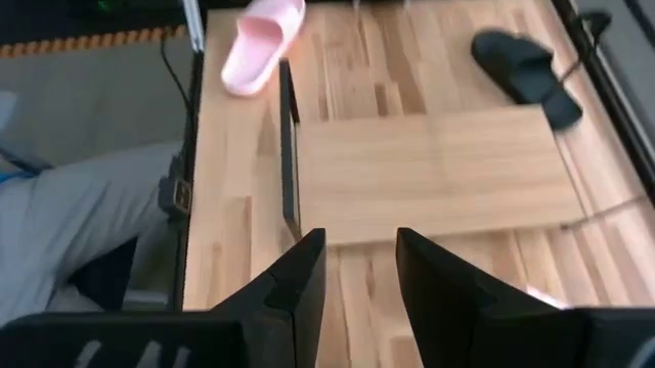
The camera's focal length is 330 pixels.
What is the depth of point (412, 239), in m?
0.10
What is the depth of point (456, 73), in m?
0.62
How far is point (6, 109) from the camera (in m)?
1.08
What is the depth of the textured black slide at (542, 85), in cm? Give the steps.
Physical size ≈ 23.4 cm
Opposite edges: (486, 29), (578, 121)
Size in the image = √((578 − 486)² + (121 − 29)²) = 130 px
Depth = focal length × physical size / size in the image = 330 × 23.4 / 130 = 59.4 cm
